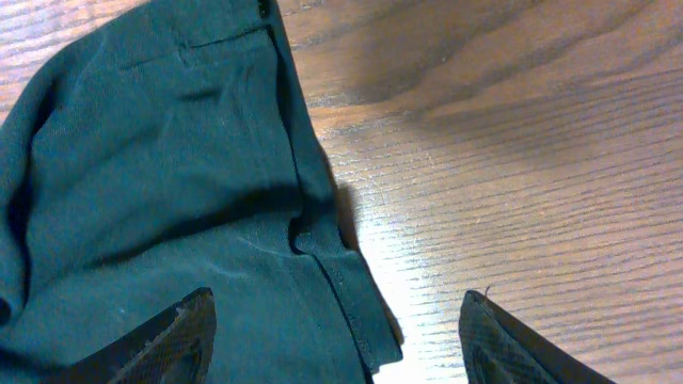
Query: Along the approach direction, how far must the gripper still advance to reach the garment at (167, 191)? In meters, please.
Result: 0.105
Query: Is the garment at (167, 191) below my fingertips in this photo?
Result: no
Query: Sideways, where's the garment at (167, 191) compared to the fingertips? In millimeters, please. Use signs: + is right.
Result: -97
